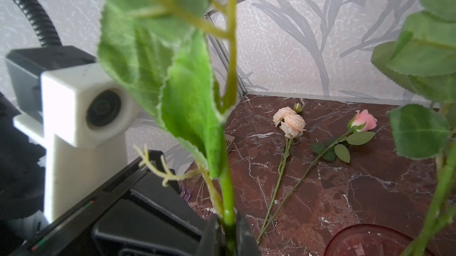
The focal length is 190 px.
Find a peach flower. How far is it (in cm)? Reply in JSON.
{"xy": [293, 123], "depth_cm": 55.4}
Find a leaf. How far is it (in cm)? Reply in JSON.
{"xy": [419, 127], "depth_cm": 11.9}
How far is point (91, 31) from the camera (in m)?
0.535
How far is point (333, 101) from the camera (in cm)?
59.7
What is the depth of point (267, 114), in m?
0.715
